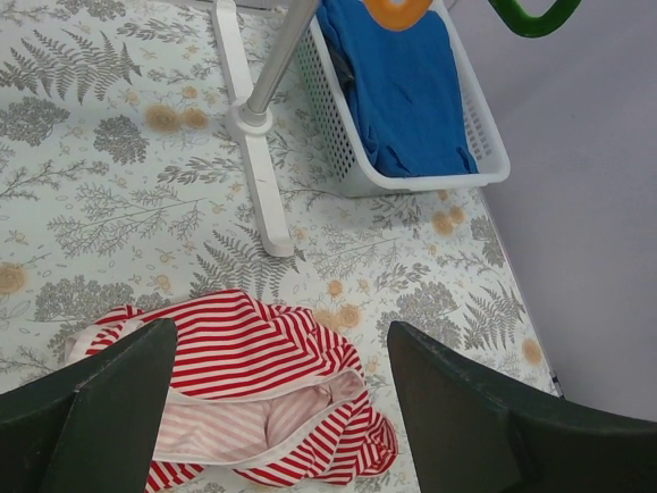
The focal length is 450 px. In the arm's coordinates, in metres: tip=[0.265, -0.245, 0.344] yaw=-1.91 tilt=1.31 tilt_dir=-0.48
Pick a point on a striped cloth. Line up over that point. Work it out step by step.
Striped cloth: pixel (267, 403)
Going straight down, the gripper lands at: (128, 413)
Error right in the picture ≈ 0.116 m
Error up in the picture ≈ 0.010 m
Picture right, in the arm's axes = (cos(yaw), sin(yaw)) = (cos(-1.91), sin(-1.91)) = (-0.333, -0.943)
Picture up, in the arm's axes = (-sin(yaw), cos(yaw)) = (0.943, -0.333)
Move = error right × picture right + error up × picture up = 0.116 × (-0.333, -0.943) + 0.010 × (0.943, -0.333) = (-0.029, -0.113) m
Target = tip + move = (0.265, -0.245) + (-0.029, -0.113) = (0.236, -0.358) m
Distance to move = √((-0.029)² + (-0.113)²) = 0.117 m
Already lined up (within 0.02 m)? 0.117 ≥ 0.02, so no
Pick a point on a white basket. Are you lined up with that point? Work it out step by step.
White basket: pixel (358, 178)
Going straight down, the gripper lands at: (128, 413)
Error right in the picture ≈ 0.221 m
Error up in the picture ≈ 0.279 m
Picture right, in the arm's axes = (cos(yaw), sin(yaw)) = (cos(-1.91), sin(-1.91)) = (-0.333, -0.943)
Picture up, in the arm's axes = (-sin(yaw), cos(yaw)) = (0.943, -0.333)
Move = error right × picture right + error up × picture up = 0.221 × (-0.333, -0.943) + 0.279 × (0.943, -0.333) = (0.190, -0.301) m
Target = tip + move = (0.265, -0.245) + (0.190, -0.301) = (0.455, -0.546) m
Distance to move = √(0.190² + (-0.301)²) = 0.356 m
Lined up (within 0.02 m)? 0.356 ≥ 0.02, so no
